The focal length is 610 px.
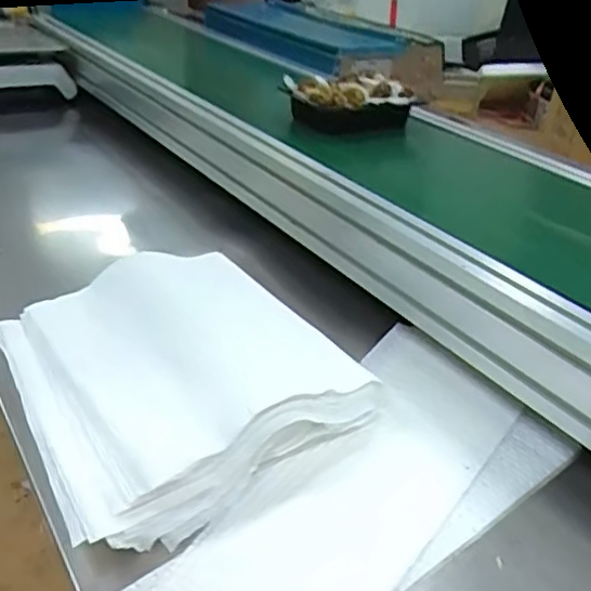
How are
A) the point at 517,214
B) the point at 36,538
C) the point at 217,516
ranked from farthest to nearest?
the point at 517,214 → the point at 36,538 → the point at 217,516

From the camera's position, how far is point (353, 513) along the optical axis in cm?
43.1

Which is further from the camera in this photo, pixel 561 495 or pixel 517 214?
pixel 517 214

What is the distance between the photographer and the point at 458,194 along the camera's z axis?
1035 millimetres

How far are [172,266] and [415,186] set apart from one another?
1.681ft

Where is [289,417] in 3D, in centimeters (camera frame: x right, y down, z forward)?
(-0.4, 8.9, 44.8)

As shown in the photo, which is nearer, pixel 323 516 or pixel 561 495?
pixel 323 516

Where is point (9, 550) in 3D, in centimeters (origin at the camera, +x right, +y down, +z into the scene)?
(-46.5, 41.4, 99.8)

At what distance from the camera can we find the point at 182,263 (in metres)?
0.632

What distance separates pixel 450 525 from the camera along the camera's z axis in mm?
435

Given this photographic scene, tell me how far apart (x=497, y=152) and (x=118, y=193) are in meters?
0.704

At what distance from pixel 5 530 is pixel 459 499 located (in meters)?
0.838

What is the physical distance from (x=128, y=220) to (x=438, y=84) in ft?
2.371

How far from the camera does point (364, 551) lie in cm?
40.7

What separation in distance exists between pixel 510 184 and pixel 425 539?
31.12 inches

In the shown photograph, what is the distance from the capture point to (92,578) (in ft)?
1.247

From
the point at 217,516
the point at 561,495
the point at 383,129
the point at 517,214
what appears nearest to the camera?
the point at 217,516

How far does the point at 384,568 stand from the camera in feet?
1.306

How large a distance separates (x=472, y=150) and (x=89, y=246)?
755 millimetres

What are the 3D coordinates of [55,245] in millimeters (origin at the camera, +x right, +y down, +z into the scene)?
(-476, -100, 1218)

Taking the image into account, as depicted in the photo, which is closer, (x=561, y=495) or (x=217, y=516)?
(x=217, y=516)

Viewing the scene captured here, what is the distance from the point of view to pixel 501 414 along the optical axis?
0.542 m

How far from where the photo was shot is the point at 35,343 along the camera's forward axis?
558 millimetres
